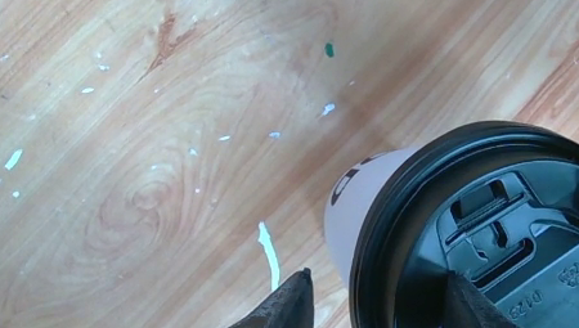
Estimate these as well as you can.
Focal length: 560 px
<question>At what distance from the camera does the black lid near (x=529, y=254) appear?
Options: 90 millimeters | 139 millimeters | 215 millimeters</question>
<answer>139 millimeters</answer>
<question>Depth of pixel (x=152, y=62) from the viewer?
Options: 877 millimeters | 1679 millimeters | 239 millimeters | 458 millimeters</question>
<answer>239 millimeters</answer>
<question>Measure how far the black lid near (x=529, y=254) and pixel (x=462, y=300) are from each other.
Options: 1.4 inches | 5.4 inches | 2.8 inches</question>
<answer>1.4 inches</answer>
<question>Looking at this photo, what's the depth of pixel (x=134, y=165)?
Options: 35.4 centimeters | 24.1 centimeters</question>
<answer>24.1 centimeters</answer>
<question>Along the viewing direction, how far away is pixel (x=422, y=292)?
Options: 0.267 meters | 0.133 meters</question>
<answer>0.133 meters</answer>
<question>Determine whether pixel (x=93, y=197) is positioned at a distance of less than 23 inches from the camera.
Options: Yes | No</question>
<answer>Yes</answer>
